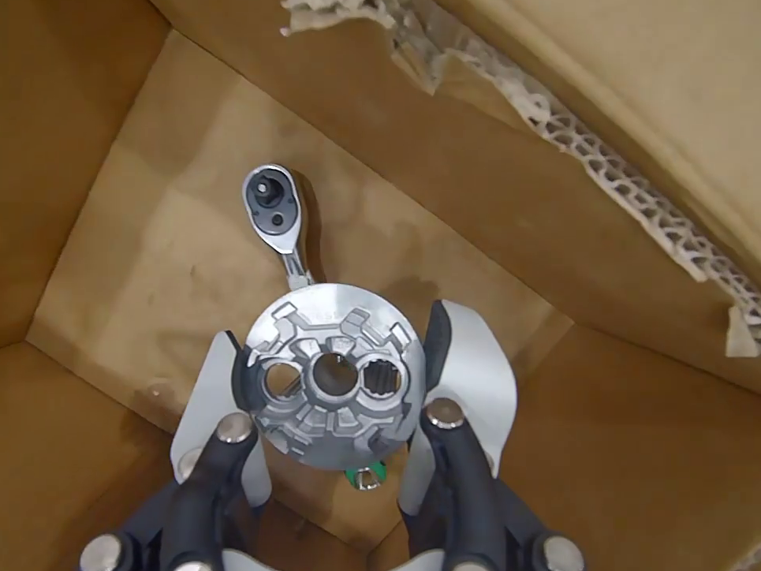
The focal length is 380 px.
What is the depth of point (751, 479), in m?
0.108
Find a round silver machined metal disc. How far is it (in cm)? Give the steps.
Pixel: (330, 379)
Edges: (333, 284), (333, 469)
Apparent size = 469 - 284 = 185 px
True size ≈ 5.5 cm
Depth = focal length · true size / apparent size = 380 · 5.5 / 185 = 11.3 cm
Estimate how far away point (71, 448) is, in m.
0.215
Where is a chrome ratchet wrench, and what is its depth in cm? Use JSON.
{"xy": [274, 205], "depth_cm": 19.7}
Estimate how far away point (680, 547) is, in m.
0.117
